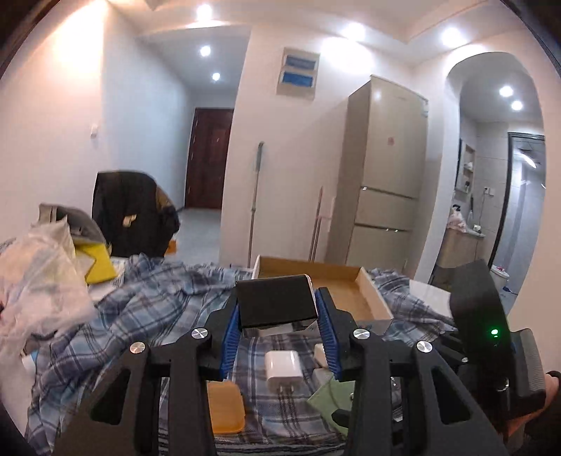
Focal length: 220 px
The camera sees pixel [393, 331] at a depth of 33 centimeters.
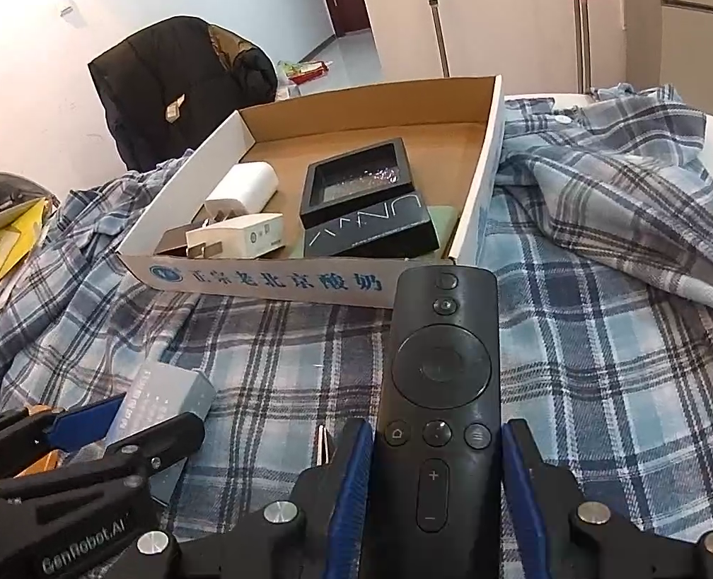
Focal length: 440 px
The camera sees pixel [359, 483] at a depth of 9 centimeters.
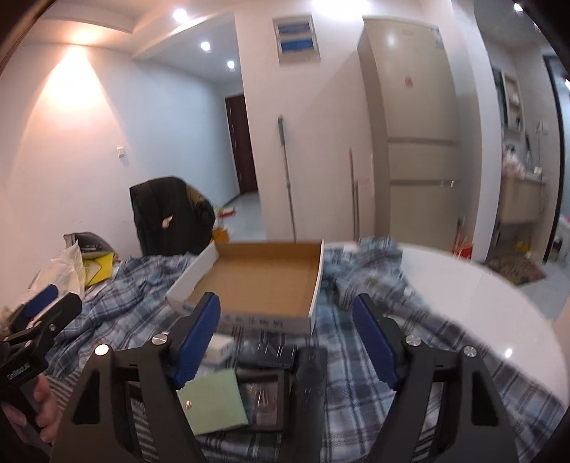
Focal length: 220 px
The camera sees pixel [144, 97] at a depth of 174 centimeters.
